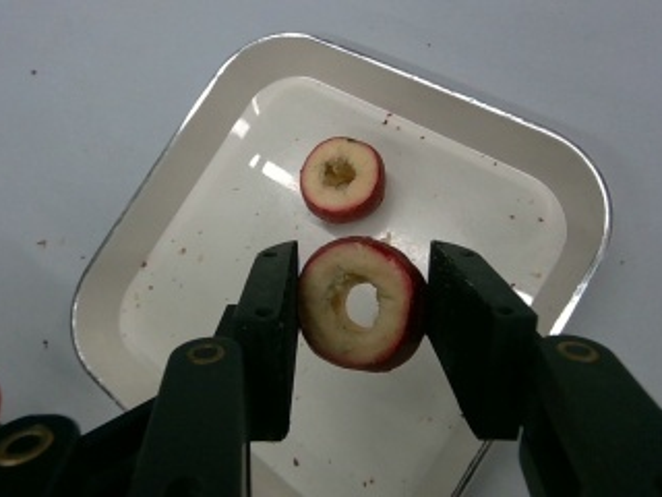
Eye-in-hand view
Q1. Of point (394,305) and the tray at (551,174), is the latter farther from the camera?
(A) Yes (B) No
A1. (A) Yes

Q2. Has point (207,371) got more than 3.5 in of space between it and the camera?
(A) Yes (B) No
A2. (B) No

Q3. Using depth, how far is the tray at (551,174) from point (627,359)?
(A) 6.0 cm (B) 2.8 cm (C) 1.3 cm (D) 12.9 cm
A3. (A) 6.0 cm

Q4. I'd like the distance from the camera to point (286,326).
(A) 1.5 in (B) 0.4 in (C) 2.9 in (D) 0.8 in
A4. (C) 2.9 in

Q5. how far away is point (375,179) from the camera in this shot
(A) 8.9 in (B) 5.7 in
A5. (B) 5.7 in

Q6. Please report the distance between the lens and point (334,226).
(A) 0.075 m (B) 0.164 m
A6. (B) 0.164 m

